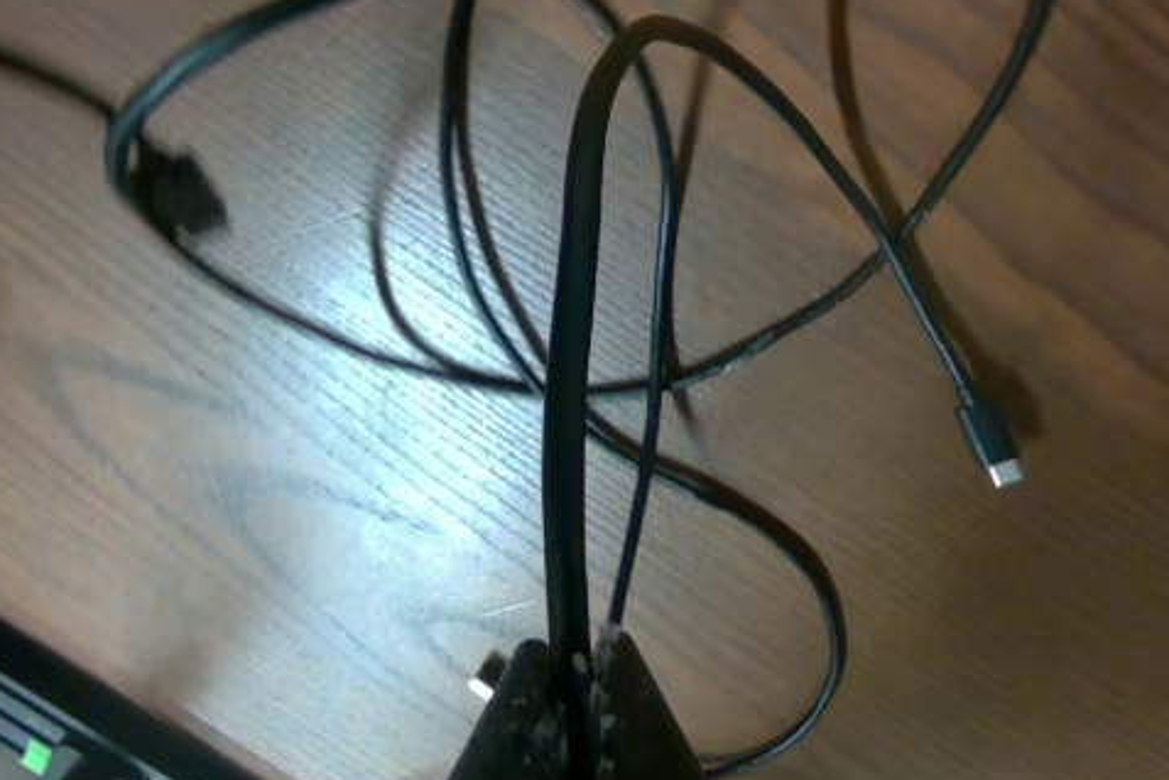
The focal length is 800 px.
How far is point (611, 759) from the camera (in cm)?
6.6
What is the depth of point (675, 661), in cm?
32.5
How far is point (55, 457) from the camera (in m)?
0.356
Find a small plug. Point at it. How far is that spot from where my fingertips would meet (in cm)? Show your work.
Where the fingertips would meet: at (552, 718), depth: about 9.5 cm
Small plug: at (983, 420), depth: about 25.0 cm
Ahead = object depth - fingertip depth = 25.0 - 9.5 = 15.5 cm
Right of the fingertips: about 13.6 cm
Down from the fingertips: about -3.6 cm
Total distance = sqrt(ahead^2 + right^2 + down^2) = sqrt(15.5^2 + 13.6^2 + (-3.6)^2) = 20.9 cm
